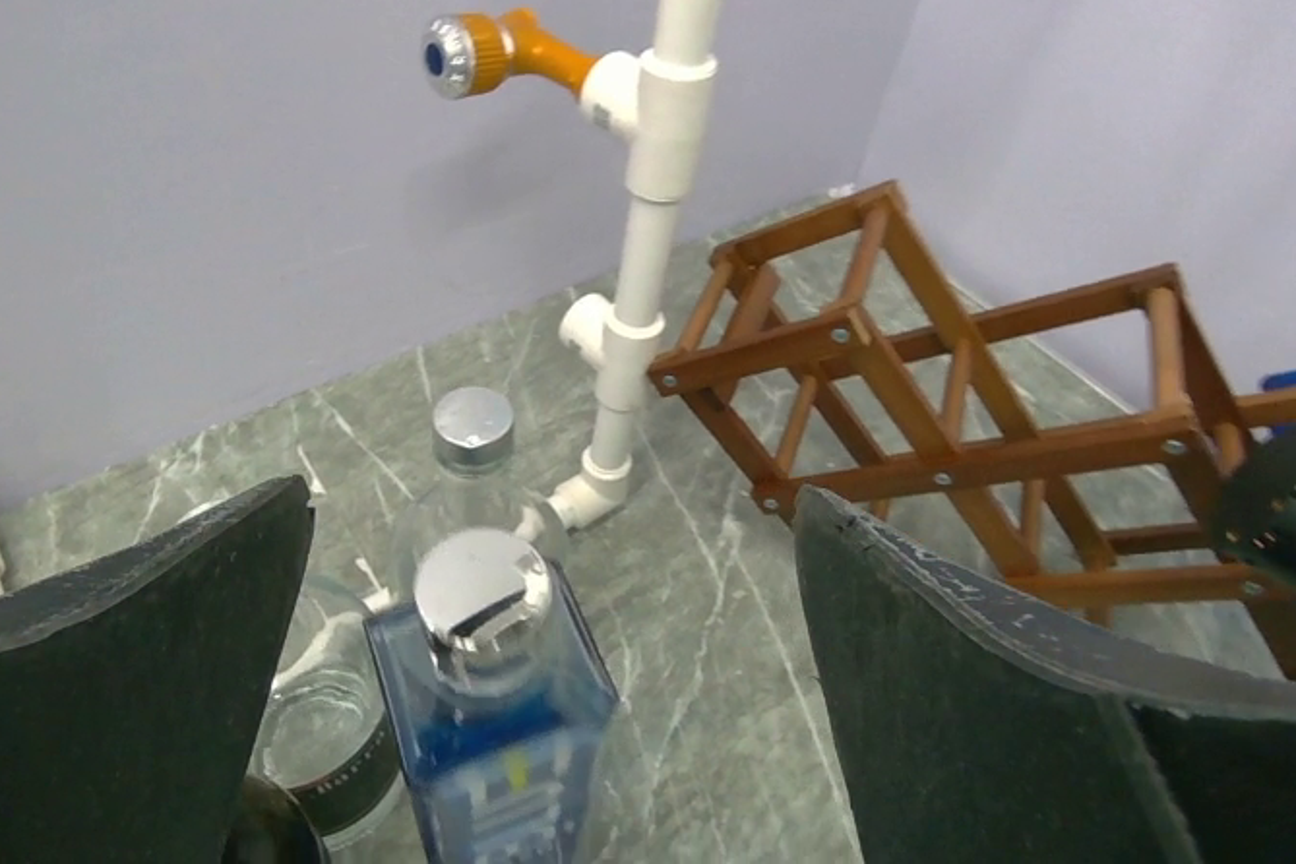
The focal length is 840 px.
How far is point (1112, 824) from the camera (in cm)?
6.1
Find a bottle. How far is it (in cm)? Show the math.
Pixel: (498, 688)
Endpoints: (393, 728), (607, 673)
Size in the image = √((607 - 393)² + (728 - 673)²) = 221 px
Physical size ≈ 5.9 cm
Distance = focal length × physical size / size in the image = 840 × 5.9 / 221 = 22.4 cm
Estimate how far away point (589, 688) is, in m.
0.229
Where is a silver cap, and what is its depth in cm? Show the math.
Pixel: (481, 574)
Endpoints: (484, 527), (484, 692)
Size in the image = 692 - 527 = 165 px
Physical size ≈ 4.2 cm
Distance = focal length × physical size / size in the image = 840 × 4.2 / 165 = 21.4 cm
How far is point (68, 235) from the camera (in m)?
0.480
